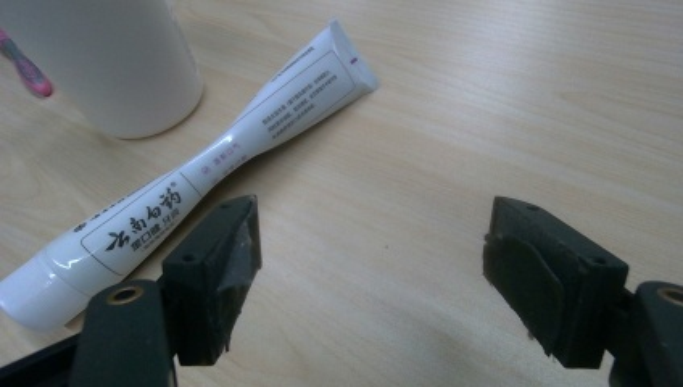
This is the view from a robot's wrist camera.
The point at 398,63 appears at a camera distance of 22.6 centimeters.
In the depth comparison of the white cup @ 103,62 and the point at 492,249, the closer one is the point at 492,249.
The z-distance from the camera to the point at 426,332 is 13.1 centimeters.
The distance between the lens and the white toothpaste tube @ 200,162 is 15.0 centimeters.
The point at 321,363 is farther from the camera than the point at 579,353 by 5.6 centimeters.
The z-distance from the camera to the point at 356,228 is 15.9 centimeters.
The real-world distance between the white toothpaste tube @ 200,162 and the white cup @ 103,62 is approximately 7.2 centimeters.
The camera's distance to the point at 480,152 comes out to 17.9 centimeters.
